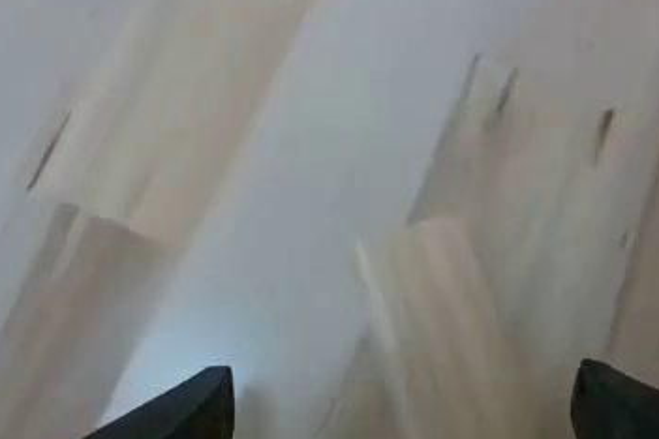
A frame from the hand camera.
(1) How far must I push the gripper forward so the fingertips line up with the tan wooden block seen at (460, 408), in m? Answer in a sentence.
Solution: In the gripper's forward direction, the gap from the tips to the tan wooden block seen at (460, 408) measures 0.024 metres.
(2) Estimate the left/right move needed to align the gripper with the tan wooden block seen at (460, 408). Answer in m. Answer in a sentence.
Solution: In the left-right direction, the tan wooden block seen at (460, 408) is displaced from the claw by 0.016 metres to the right.
